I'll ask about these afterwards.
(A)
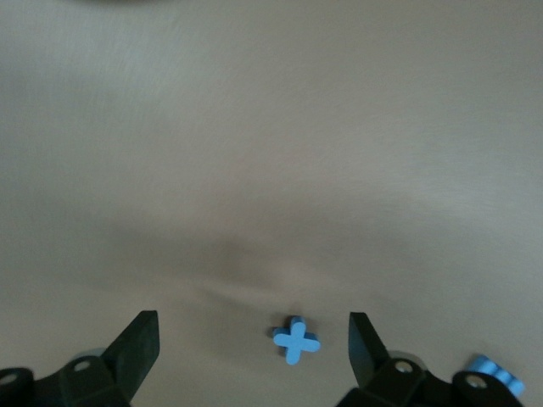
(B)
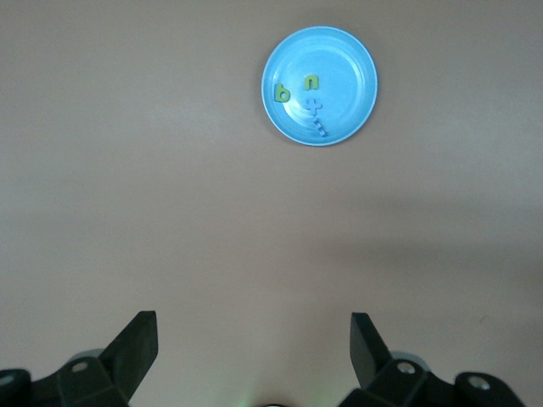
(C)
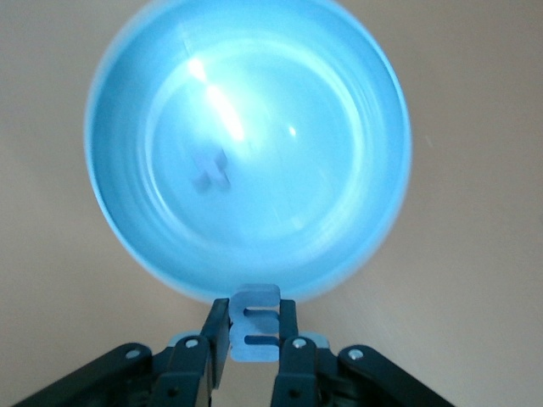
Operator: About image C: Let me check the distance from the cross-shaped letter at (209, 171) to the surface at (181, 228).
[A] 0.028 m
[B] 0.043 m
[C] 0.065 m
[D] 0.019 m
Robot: B
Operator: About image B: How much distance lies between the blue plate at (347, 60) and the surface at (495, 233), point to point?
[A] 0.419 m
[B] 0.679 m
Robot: A
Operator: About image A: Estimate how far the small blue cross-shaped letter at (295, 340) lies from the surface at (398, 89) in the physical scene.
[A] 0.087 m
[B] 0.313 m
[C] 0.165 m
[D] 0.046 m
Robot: C
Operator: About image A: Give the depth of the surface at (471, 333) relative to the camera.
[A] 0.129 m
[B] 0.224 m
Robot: B
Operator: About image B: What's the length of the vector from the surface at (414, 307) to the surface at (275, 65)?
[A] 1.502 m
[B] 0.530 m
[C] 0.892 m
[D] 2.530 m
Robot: B
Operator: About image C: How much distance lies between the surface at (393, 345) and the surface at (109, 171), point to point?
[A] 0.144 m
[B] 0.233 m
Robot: B
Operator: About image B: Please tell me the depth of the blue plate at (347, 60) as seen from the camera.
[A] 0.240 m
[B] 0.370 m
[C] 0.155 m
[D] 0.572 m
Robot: D
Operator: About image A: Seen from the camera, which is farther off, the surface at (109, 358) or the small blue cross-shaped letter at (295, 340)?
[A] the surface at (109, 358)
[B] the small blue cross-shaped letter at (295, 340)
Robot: B
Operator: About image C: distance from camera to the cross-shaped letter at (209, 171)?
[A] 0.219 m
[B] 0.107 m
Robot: A
